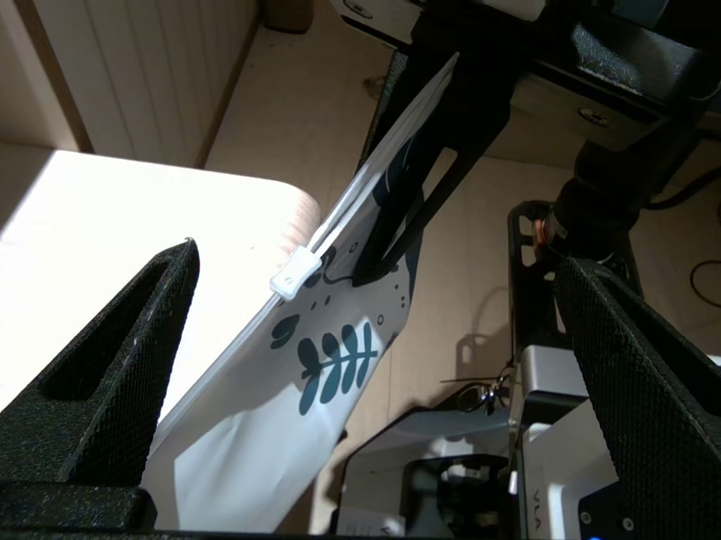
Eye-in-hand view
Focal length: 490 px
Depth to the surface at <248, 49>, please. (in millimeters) Approximately 1706 millimeters.
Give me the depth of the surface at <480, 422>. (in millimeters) Approximately 815 millimeters.
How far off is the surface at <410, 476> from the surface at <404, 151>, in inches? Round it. Approximately 28 inches.
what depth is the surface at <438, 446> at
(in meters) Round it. Approximately 0.78 meters.
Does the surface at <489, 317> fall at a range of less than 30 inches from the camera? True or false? False.
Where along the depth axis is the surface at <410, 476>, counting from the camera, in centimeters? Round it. Approximately 75 centimeters.
